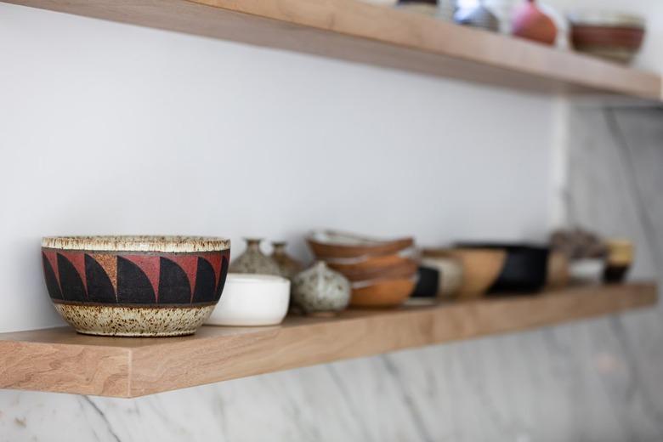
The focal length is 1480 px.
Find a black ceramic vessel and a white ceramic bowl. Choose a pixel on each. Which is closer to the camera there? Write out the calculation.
Black ceramic vessel: pixel (519, 267), depth ≈ 236.2 cm
White ceramic bowl: pixel (252, 301), depth ≈ 182.3 cm
Compare the depths: 182.3 < 236.2
Answer: white ceramic bowl
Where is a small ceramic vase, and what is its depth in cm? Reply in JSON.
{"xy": [320, 290], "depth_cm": 193.7}
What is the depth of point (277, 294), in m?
1.84
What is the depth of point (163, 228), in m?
1.93
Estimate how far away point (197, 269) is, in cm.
169.8
